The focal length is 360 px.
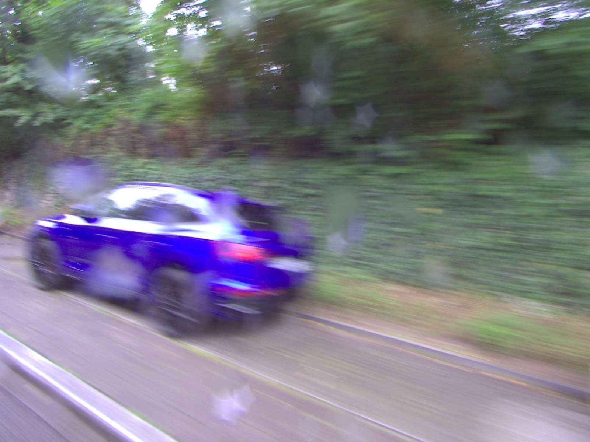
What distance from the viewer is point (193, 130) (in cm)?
874

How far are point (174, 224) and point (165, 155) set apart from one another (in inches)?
247

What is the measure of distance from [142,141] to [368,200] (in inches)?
258

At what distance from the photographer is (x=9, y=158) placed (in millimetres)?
15614

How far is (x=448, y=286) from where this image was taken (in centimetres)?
560

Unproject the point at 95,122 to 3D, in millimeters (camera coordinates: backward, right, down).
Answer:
(-11663, -6207, -2959)

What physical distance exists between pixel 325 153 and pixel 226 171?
230 cm

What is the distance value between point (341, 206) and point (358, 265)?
3.55 feet

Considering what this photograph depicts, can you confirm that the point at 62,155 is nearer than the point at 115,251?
No

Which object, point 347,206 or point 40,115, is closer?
point 347,206

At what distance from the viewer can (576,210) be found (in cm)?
460

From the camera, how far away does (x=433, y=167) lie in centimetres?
596

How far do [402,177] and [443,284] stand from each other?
5.96 ft

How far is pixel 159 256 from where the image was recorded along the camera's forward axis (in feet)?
13.3

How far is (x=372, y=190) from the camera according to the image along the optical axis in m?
6.25

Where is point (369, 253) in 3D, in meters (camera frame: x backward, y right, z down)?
(-6.28, 1.29, 0.55)

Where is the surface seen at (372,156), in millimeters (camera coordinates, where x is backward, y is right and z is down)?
(-6706, 1434, -1141)

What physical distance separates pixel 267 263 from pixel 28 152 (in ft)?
51.3

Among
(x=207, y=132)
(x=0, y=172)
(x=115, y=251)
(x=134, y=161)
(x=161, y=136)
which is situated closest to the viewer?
(x=115, y=251)

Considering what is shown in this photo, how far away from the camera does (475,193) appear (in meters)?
5.29

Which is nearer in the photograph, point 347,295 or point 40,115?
point 347,295

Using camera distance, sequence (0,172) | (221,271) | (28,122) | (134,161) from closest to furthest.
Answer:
(221,271), (134,161), (28,122), (0,172)

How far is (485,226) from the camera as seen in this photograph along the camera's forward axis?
5288mm
